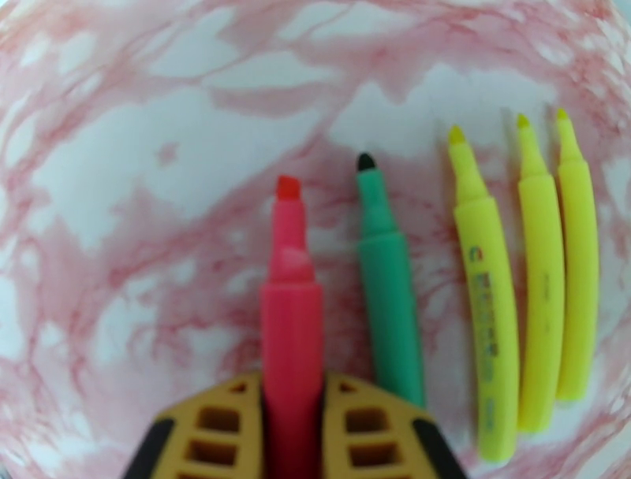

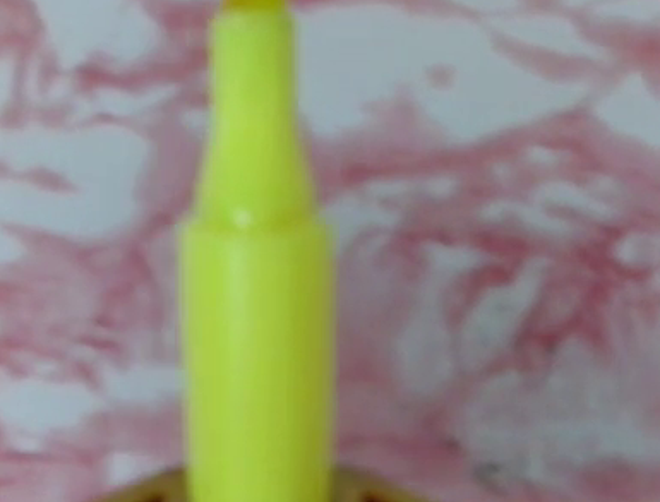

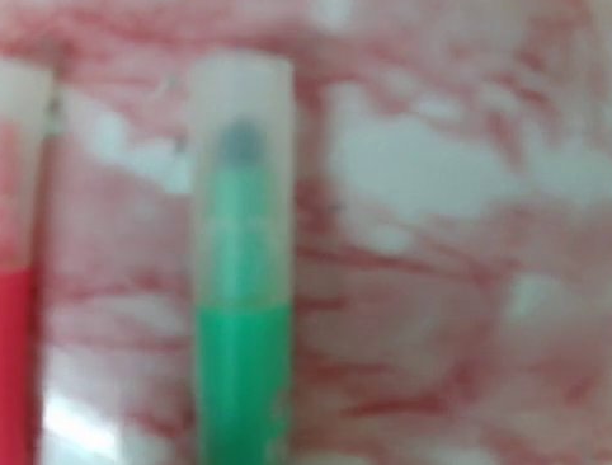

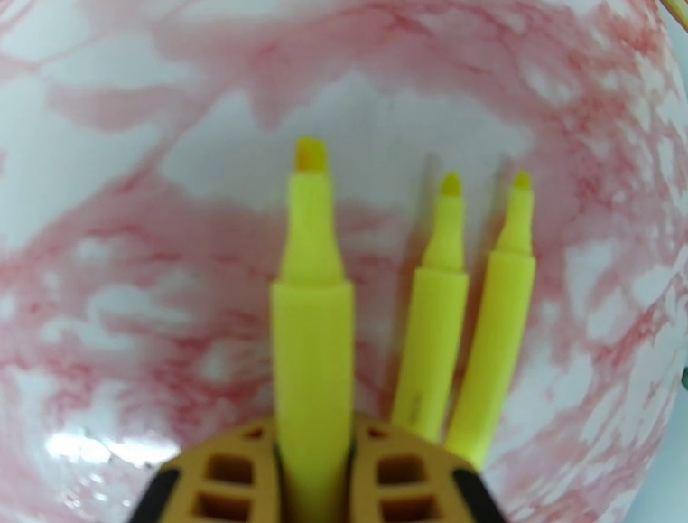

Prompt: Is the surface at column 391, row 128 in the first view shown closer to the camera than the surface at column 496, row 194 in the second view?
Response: Yep

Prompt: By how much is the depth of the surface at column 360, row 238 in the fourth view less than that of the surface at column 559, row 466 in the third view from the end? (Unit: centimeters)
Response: 10.7

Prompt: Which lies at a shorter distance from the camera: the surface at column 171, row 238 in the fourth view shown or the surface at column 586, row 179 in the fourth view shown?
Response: surface at column 171, row 238 in the fourth view shown

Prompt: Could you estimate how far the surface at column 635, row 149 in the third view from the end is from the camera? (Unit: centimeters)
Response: 23.6

